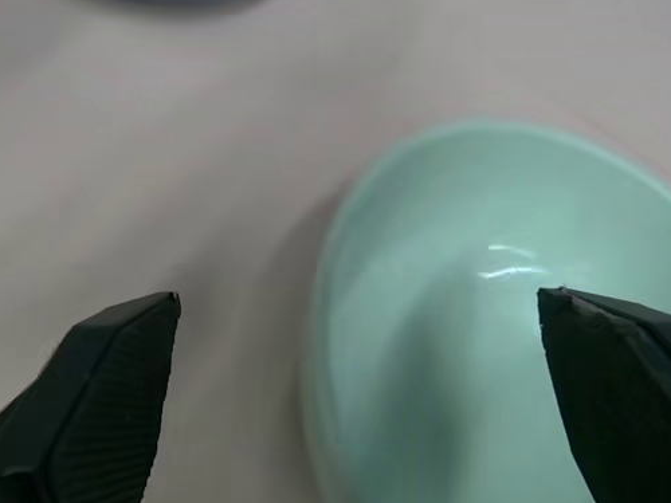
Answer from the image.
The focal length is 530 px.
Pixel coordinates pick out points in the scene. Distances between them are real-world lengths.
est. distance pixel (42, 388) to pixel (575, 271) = 16 cm.
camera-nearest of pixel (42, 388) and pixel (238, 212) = Pixel (42, 388).
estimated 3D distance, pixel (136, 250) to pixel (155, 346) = 7 cm.
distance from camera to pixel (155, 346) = 9 cm.
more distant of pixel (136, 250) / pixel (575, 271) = Pixel (575, 271).
